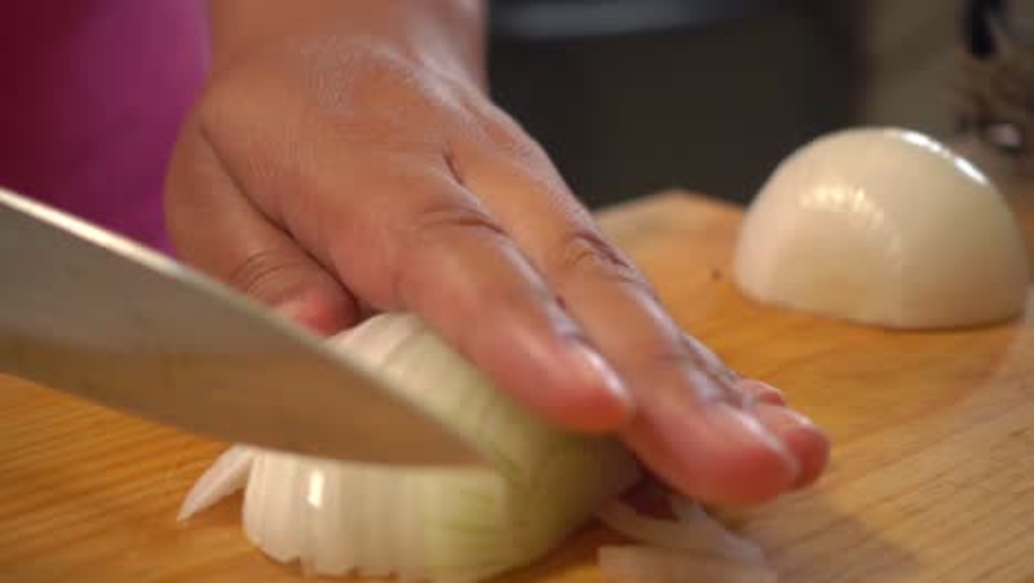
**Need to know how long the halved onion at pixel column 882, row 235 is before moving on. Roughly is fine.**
0.08 metres.

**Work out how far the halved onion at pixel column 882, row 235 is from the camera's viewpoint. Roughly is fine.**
0.53 metres.

